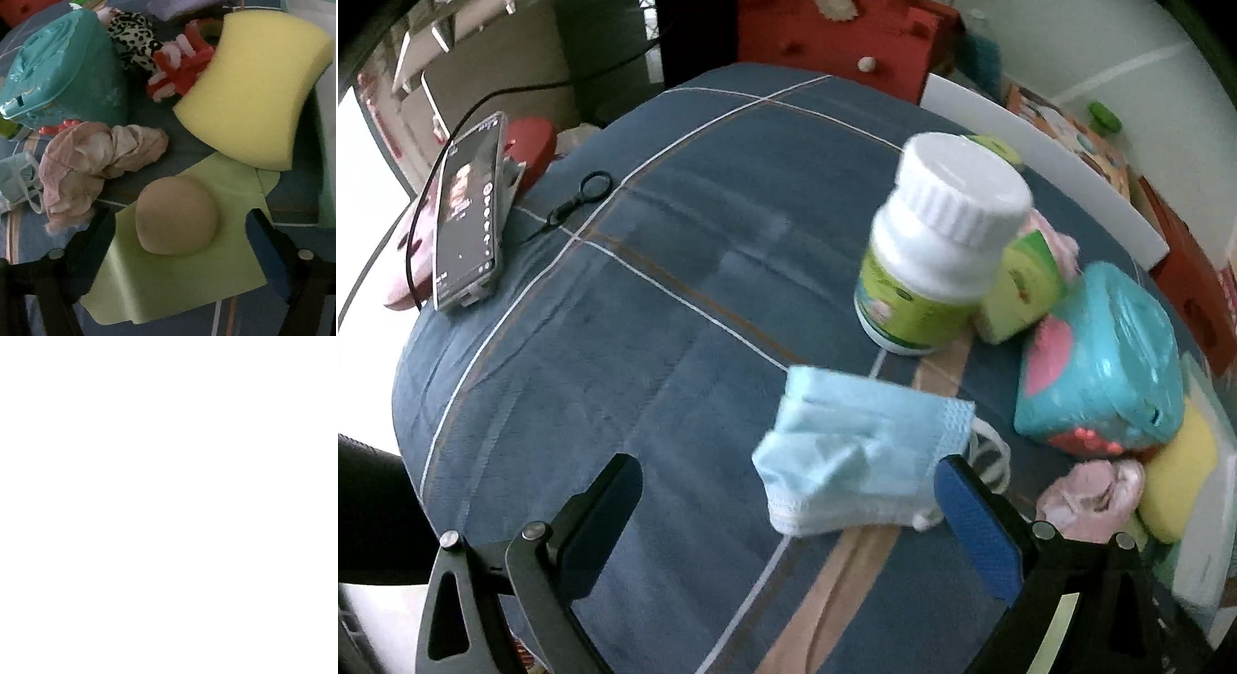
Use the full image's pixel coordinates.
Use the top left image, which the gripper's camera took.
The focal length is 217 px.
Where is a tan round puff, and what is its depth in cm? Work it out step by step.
Pixel: (177, 215)
Opposite edges: (135, 215), (218, 215)
Size in pixels = 218 - 135 = 83 px
Physical size ~ 5.0 cm
Distance = focal length * physical size / size in pixels = 217 * 5.0 / 83 = 13.1 cm
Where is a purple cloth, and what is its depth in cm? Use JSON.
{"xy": [193, 4], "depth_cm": 15.8}
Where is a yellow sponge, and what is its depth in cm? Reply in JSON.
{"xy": [260, 83], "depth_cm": 10.6}
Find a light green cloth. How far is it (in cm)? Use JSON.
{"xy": [175, 274], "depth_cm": 12.3}
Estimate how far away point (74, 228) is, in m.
0.152
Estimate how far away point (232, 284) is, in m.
0.115
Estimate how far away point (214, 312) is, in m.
0.111
